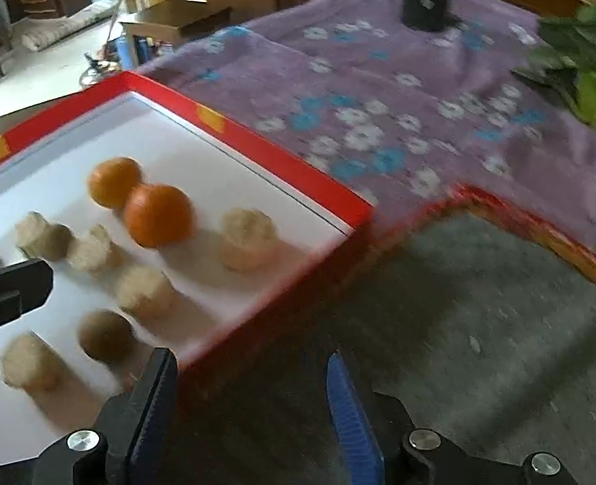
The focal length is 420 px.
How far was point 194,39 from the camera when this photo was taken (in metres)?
1.222

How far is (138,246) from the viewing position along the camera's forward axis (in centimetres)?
21.6

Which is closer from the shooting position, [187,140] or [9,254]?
[9,254]

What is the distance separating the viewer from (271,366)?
0.174 meters

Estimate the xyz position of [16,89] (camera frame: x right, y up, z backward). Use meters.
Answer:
(-1.672, 0.960, -1.993)

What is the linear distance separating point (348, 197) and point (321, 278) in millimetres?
45

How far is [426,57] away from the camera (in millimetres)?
382

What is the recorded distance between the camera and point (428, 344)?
0.595 ft

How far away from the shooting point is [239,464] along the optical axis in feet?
0.477

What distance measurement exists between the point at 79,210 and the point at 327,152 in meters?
0.166

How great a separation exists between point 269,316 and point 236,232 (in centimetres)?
5.0

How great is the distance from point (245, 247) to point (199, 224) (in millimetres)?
44

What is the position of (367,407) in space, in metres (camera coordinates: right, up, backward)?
(0.016, -0.037, -0.088)

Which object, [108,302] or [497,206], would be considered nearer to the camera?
[108,302]

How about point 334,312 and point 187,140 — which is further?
point 187,140

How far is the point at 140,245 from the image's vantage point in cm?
20.2

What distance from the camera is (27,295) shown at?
126mm

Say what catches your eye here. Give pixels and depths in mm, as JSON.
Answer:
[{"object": "grey tray", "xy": [514, 316], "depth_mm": 189}]
